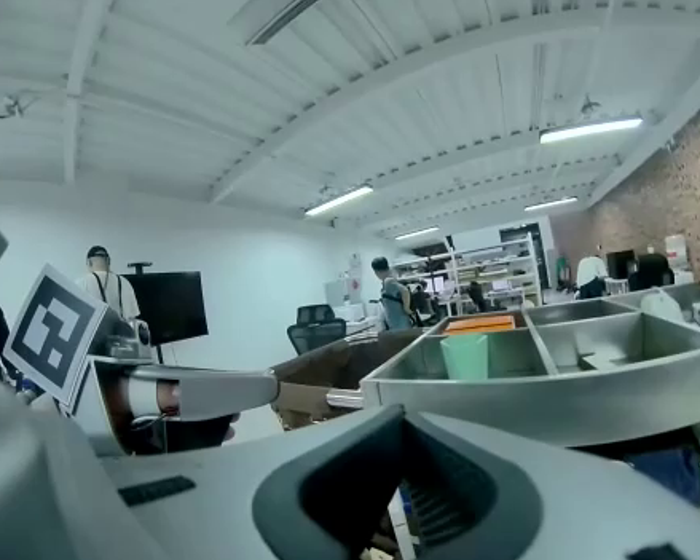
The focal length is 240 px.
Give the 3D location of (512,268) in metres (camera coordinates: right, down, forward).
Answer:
(3.161, -0.238, 3.996)

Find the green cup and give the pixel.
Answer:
(463, 356)

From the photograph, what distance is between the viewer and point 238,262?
343.3cm

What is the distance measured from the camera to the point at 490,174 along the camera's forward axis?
3.333 metres

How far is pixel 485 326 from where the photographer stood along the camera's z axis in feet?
1.436

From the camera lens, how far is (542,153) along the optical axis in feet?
8.221

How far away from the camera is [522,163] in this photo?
2.862 metres

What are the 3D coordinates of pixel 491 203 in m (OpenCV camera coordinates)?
(2.634, -1.493, 3.904)

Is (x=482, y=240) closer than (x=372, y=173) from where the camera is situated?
No

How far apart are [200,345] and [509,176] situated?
17.256 ft

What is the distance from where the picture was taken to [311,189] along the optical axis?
143.42 inches

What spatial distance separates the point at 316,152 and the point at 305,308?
186.8 centimetres

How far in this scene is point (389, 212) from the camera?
460.7 centimetres

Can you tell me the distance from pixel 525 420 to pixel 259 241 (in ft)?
13.024

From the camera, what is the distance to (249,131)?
86.87 inches

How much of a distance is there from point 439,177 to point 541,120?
174.1cm

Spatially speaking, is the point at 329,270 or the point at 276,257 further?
the point at 329,270
